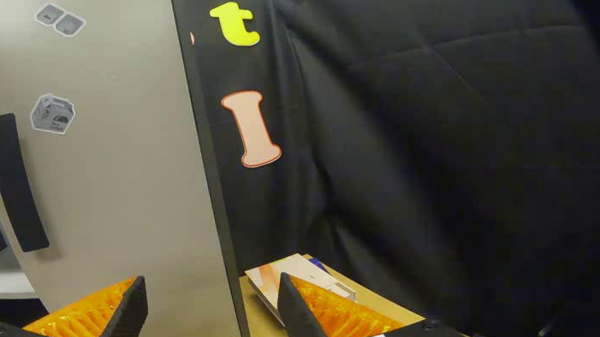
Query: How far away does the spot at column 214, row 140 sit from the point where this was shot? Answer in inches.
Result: 35.4 inches.
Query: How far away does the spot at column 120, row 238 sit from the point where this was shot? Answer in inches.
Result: 10.7 inches.
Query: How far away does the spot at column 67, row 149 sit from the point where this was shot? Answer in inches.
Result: 8.7 inches.
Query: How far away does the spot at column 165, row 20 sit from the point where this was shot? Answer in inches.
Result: 11.1 inches.
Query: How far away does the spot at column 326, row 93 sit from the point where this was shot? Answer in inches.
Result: 40.9 inches.
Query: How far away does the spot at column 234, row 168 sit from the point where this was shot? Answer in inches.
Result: 37.3 inches.
